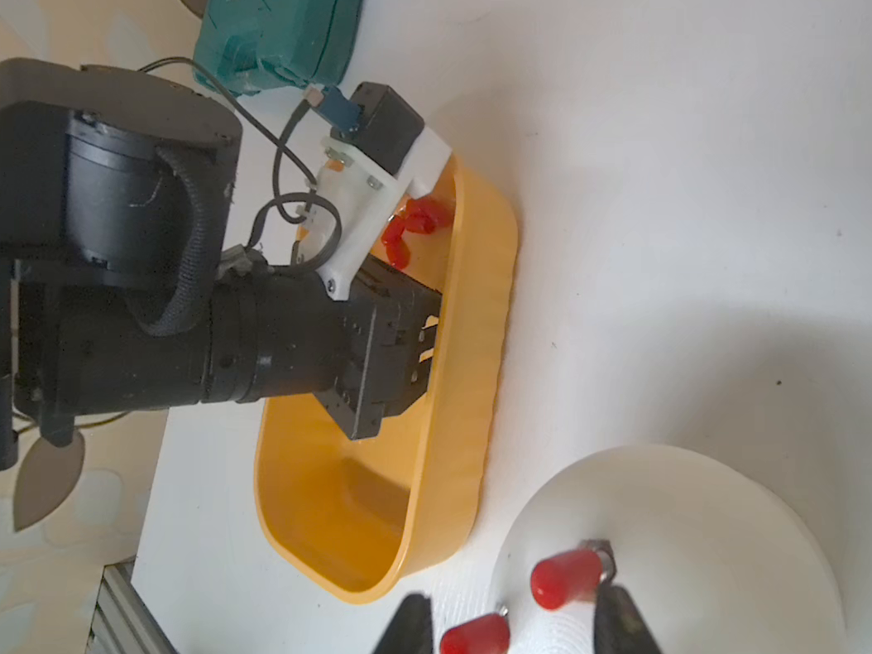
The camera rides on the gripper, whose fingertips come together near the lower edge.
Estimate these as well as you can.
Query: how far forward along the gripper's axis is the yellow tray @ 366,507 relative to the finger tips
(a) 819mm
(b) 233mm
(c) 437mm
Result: (b)
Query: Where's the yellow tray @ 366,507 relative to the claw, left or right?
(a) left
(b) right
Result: (a)
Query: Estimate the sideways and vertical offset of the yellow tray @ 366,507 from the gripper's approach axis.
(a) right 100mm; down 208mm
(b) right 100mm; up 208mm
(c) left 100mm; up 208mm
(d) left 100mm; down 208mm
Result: (d)
